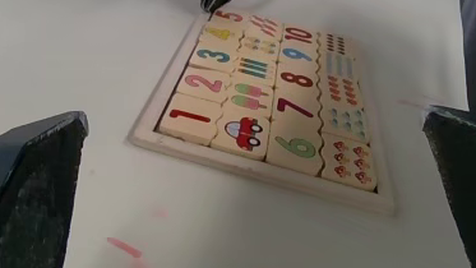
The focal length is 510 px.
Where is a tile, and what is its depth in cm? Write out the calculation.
Position in the image: (190, 118)
Edge pixels: (165, 111), (215, 126)
Size in the image = √((215 - 165)² + (126 - 111)²) = 52 px
Physical size ≈ 2.6 cm
Depth = focal length · physical size / size in the image = 510 · 2.6 / 52 = 25.5 cm
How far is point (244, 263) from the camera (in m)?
0.18
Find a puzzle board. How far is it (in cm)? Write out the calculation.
Position in the image: (262, 98)
Edge pixels: (166, 71), (378, 129)
Size in the image = √((378 - 166)² + (129 - 71)²) = 220 px
Physical size ≈ 12.8 cm
Depth = focal length · physical size / size in the image = 510 · 12.8 / 220 = 29.7 cm
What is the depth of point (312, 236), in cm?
20.6
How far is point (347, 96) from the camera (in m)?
0.32
